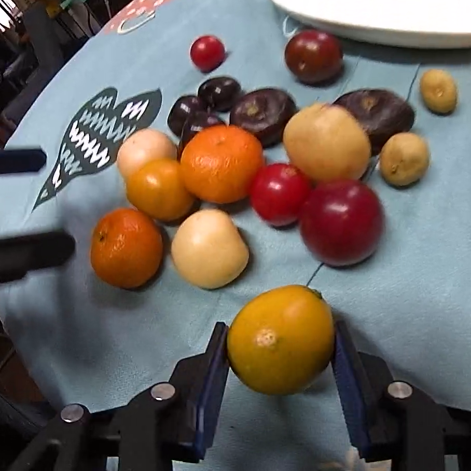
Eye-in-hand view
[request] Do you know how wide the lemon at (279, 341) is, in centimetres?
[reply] 3.5 centimetres.
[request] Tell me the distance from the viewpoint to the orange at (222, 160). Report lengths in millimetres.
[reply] 154 millimetres.
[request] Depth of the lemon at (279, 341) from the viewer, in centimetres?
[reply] 9.5 centimetres.
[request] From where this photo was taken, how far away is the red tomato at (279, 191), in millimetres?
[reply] 149 millimetres.
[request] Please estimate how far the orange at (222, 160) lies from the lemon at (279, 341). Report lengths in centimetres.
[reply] 9.8 centimetres.
